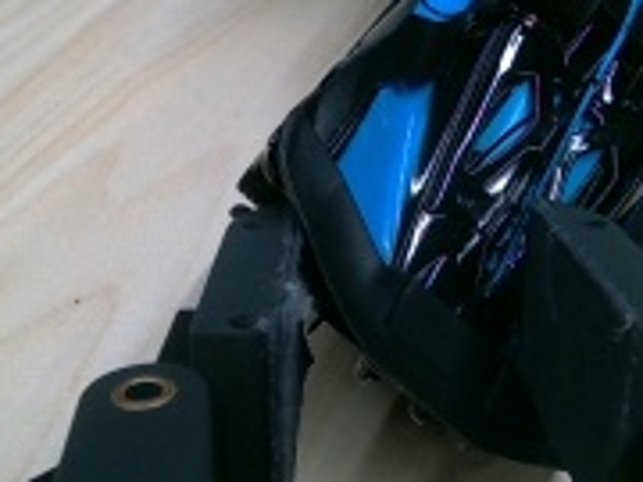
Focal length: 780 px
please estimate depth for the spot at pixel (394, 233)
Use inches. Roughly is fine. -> 4
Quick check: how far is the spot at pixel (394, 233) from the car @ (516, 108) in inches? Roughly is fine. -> 1
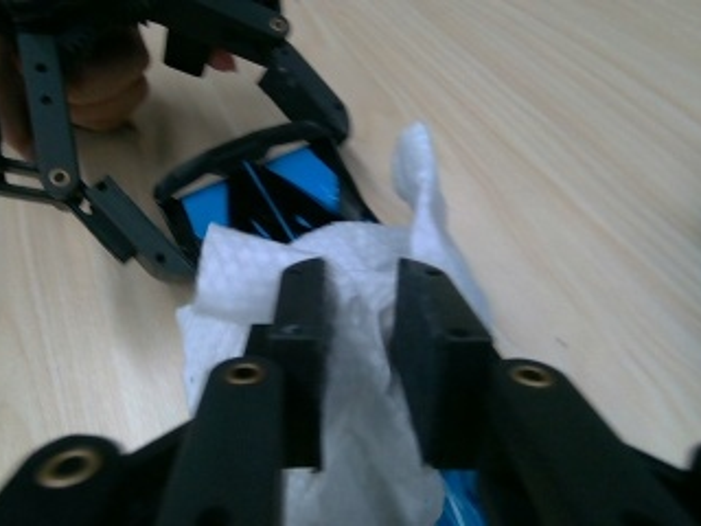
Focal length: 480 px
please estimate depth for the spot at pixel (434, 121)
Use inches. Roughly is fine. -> 9
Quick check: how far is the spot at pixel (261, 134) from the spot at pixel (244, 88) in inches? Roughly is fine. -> 4
